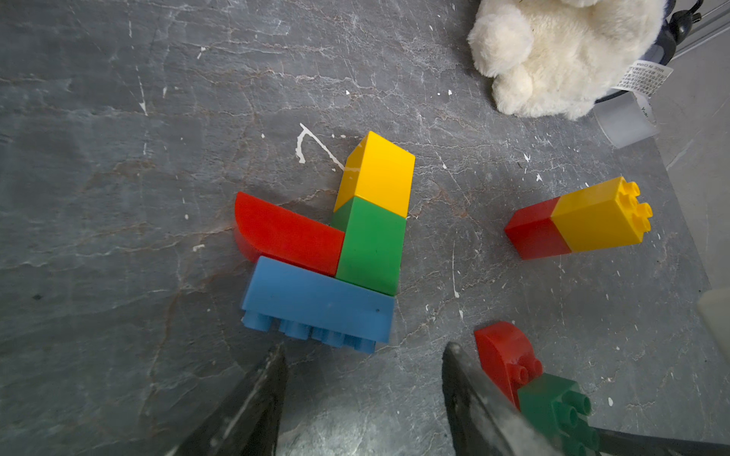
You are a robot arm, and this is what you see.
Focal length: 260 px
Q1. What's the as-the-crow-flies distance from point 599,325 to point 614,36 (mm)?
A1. 246

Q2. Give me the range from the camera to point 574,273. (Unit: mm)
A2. 258

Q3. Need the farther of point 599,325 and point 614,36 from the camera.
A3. point 599,325

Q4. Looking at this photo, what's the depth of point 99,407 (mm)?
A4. 91

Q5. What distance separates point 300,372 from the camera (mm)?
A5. 123

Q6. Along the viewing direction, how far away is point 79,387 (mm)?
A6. 90

